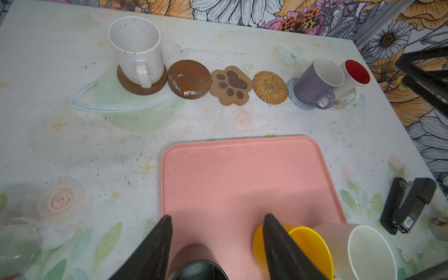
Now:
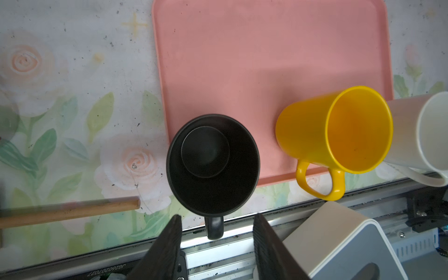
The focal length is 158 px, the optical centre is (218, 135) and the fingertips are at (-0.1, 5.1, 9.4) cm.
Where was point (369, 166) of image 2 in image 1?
out of view
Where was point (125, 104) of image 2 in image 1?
[130, 231]
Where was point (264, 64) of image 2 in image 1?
[240, 190]
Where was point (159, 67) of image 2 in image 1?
[161, 197]
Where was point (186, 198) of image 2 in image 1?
out of view
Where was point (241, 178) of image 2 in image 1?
out of view
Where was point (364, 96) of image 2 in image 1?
[306, 231]
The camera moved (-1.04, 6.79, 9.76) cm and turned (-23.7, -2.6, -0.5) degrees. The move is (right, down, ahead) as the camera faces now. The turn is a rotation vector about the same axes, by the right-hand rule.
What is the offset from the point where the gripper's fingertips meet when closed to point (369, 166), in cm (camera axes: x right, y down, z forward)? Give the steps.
In image 1: out of view, so can't triangulate
Estimated depth ≈ 15.8 cm
Right of the camera ≈ 15.3 cm
Down from the camera ≈ 3.0 cm
Offset = (right, down, depth) - fingertips = (15.3, 3.0, 15.8) - (-0.1, 5.1, 9.4) = (15.4, -2.1, 6.4) cm
Is that point where the fingertips would close? no
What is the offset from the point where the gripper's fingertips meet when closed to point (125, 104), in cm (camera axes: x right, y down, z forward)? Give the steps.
In image 1: (130, 231)
Lens distortion: small, but non-square pixels can throw off triangulation
Estimated depth ≈ 21.1 cm
Right of the camera ≈ -12.4 cm
Down from the camera ≈ -3.8 cm
Offset = (right, down, depth) - fingertips = (-12.4, -3.8, 21.1) - (-0.1, 5.1, 9.4) = (-12.3, -8.9, 11.7) cm
Is that point where the fingertips would close? no
